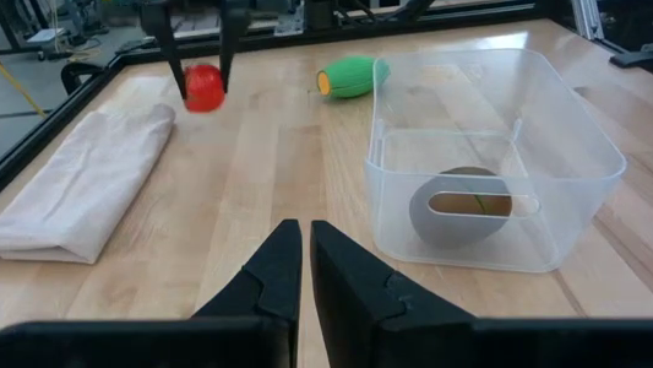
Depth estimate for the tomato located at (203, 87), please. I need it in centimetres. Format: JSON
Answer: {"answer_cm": 39.5}
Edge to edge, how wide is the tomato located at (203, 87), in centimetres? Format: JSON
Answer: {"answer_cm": 3.5}
